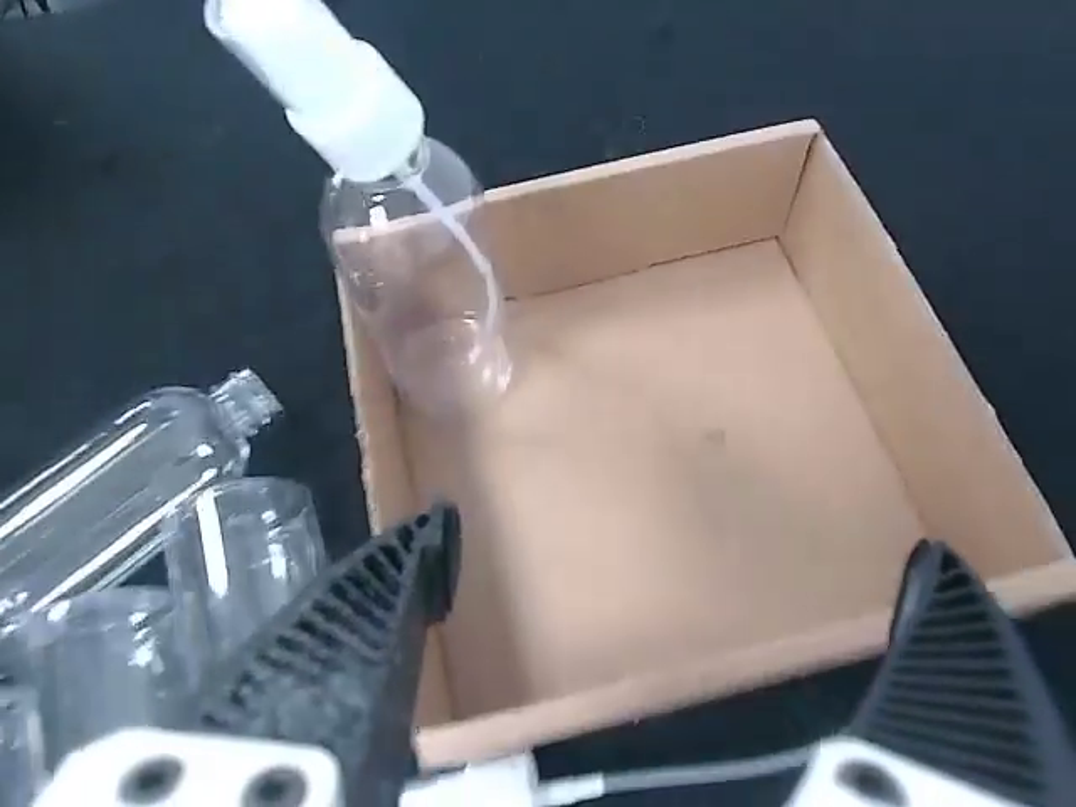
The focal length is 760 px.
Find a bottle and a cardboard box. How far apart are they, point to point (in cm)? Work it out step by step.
Bottle: at (79, 525), depth: about 22.1 cm
Cardboard box: at (742, 416), depth: about 23.9 cm
Gap in the image plane: about 19.9 cm
Depth gap = 23.9 - 22.1 = 1.8 cm
Total distance = sqrt(gap in the image plane^2 + depth gap^2) = sqrt(19.9^2 + 1.8^2) = 20.0 cm
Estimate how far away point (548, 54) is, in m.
0.315
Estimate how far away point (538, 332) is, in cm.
25.7
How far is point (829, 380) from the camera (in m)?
0.241
